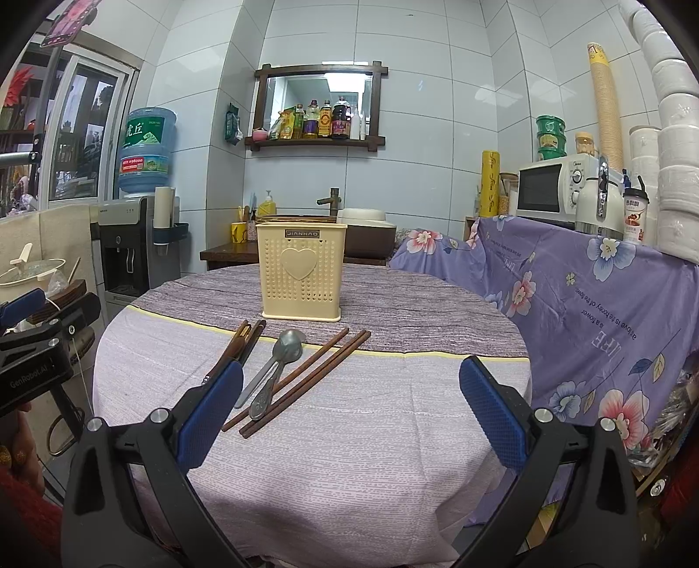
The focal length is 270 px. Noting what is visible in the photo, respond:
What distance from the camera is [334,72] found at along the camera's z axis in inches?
47.67

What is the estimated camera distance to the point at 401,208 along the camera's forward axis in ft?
4.73

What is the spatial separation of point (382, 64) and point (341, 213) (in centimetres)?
107.8

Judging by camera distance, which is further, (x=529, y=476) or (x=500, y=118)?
(x=500, y=118)

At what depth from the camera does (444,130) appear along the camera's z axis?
4.269 feet

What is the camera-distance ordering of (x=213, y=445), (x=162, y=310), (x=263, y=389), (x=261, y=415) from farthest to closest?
1. (x=162, y=310)
2. (x=263, y=389)
3. (x=261, y=415)
4. (x=213, y=445)

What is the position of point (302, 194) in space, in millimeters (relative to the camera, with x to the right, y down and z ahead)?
(-263, -504, 1435)

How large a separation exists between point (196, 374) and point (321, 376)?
15.0cm

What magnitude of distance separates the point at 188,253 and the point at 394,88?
1441 mm

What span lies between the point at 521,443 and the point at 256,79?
1.88 metres

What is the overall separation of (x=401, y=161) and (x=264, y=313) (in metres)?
1.25

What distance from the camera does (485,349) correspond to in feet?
1.17

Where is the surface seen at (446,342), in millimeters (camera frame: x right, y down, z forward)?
(143, 87, 375)

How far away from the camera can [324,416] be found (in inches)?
9.08

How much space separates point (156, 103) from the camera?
90.8 centimetres

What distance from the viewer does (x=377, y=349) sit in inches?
14.31

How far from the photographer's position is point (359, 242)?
100.6cm

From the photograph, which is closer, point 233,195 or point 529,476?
point 529,476

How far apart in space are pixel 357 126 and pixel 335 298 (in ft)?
3.90

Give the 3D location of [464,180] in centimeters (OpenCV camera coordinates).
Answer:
(66.5, -59.9, 137.8)

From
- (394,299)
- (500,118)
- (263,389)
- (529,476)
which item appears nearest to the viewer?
(529,476)

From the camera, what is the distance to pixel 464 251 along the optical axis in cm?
102.8

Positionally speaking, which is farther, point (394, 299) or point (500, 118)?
point (500, 118)
